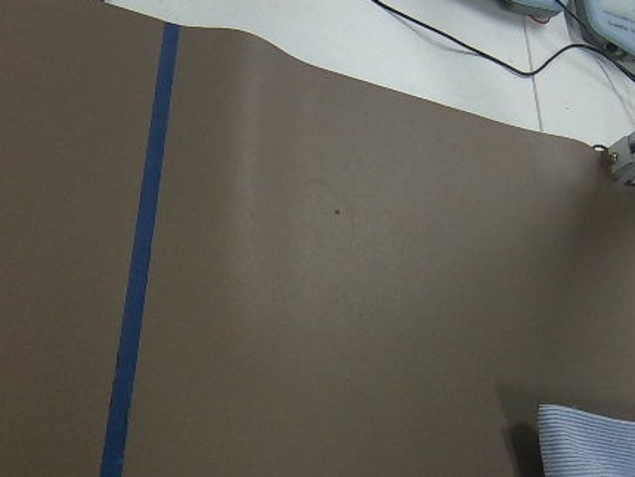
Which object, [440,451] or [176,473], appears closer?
[176,473]

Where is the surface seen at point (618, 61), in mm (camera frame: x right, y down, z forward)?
(366, -216, 850)

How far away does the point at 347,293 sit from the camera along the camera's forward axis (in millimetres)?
427

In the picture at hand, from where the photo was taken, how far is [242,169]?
1.429 ft

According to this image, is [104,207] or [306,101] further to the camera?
[306,101]

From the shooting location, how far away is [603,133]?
30.78 inches

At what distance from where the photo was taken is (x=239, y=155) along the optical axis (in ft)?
1.440

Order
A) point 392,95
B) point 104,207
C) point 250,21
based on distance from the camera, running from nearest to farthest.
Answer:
point 104,207 < point 392,95 < point 250,21

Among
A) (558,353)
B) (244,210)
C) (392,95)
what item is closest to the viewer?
(244,210)

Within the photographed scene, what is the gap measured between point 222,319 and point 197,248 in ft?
0.147

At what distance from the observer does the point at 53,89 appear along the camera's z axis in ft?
1.337

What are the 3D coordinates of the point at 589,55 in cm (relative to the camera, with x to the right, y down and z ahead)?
(32.7, -21.9, 83.7)

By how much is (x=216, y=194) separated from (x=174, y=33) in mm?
120

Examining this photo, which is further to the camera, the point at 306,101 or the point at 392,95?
the point at 392,95

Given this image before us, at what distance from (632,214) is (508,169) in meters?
0.123

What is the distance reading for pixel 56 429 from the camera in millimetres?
327

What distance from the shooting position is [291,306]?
40.7 cm

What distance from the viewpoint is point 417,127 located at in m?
0.513

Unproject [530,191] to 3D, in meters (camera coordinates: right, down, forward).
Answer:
(0.164, -0.036, 0.533)

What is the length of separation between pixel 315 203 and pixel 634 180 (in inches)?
11.41

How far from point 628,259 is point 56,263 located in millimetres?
424

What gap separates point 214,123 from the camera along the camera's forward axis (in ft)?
1.450
